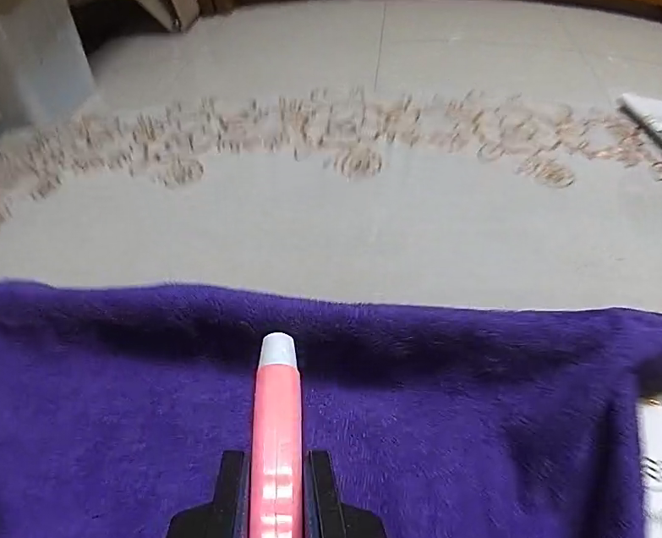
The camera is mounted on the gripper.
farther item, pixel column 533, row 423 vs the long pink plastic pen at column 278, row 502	pixel column 533, row 423
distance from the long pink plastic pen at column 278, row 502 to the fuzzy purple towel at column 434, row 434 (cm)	9.2
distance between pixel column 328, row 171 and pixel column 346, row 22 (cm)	146.3
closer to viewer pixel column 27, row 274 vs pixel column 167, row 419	pixel column 167, row 419
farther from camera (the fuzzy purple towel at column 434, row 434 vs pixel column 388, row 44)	pixel column 388, row 44
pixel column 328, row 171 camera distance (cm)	29.4
